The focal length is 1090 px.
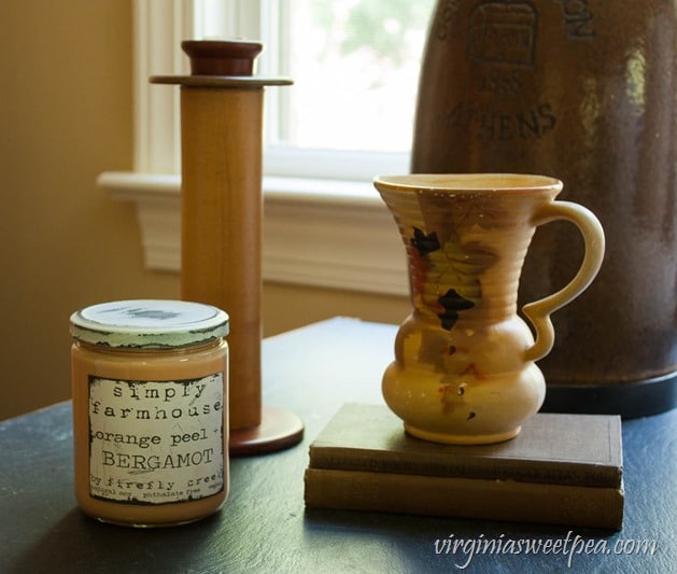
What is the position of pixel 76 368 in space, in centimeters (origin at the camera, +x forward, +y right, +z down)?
(56, -13, 4)

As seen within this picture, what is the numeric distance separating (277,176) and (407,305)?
317 mm

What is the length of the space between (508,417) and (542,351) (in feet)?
0.13

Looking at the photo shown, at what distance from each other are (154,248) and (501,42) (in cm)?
87

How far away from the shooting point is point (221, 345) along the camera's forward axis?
1.89 ft

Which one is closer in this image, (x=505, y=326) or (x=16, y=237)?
(x=505, y=326)

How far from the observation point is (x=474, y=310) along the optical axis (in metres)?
0.59

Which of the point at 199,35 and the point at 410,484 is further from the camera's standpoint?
the point at 199,35

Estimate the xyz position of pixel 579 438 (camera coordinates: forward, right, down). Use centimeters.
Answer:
(60, 13, 8)

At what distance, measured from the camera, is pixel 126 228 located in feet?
5.16

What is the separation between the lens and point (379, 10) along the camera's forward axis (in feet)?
4.83

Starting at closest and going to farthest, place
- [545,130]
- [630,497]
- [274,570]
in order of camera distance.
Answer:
[274,570] → [630,497] → [545,130]

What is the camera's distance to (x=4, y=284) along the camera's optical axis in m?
1.71

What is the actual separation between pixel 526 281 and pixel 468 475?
209 mm

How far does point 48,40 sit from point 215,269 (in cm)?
106

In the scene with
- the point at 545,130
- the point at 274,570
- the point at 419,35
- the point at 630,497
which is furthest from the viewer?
the point at 419,35

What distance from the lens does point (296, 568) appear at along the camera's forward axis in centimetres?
52

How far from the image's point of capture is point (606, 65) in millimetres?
728

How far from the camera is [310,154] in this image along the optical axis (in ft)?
5.03

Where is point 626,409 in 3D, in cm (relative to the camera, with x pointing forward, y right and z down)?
(77, 20, 9)

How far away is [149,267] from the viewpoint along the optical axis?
1.55 m

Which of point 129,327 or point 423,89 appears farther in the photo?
point 423,89

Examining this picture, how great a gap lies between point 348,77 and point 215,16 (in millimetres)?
198
